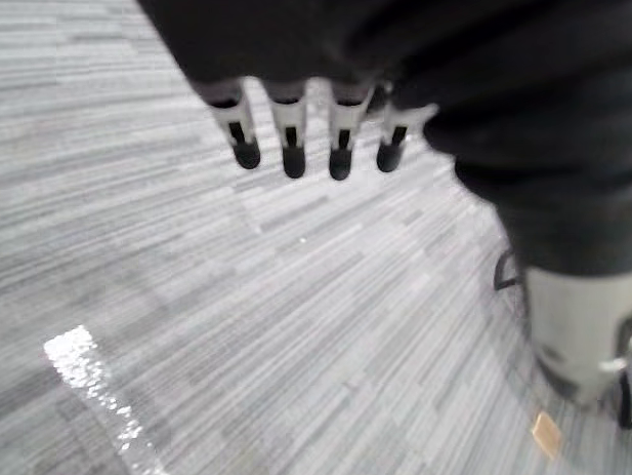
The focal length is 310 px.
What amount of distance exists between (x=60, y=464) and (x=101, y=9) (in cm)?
81.3

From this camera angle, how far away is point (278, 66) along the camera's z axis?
0.065 meters

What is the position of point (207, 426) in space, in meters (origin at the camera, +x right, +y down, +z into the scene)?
(-0.154, 0.268, 0.441)

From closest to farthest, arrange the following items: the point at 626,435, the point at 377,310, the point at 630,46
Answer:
the point at 630,46 → the point at 377,310 → the point at 626,435

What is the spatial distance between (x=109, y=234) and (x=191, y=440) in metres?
0.326

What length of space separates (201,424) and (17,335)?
0.256 meters

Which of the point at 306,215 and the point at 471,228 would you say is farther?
the point at 471,228

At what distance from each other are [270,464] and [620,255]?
51.7 centimetres

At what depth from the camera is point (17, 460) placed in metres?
0.345

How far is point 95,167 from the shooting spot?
525 millimetres

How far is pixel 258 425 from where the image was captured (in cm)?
47.0

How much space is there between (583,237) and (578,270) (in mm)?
18

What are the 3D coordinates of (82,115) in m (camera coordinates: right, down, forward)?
(-0.400, -0.208, 0.552)

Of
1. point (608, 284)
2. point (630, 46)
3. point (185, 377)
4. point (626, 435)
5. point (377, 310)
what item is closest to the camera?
point (630, 46)

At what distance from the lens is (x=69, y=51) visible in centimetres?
58.9

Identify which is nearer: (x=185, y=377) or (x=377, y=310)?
(x=185, y=377)

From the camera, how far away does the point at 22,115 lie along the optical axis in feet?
1.658

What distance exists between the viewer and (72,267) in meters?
0.451

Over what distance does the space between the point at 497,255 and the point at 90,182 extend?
1081 mm

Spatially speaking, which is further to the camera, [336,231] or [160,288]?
[336,231]

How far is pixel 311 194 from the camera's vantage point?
0.733 meters

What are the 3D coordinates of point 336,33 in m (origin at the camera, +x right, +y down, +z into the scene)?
(0.004, -0.035, 0.054)

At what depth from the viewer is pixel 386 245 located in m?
0.775
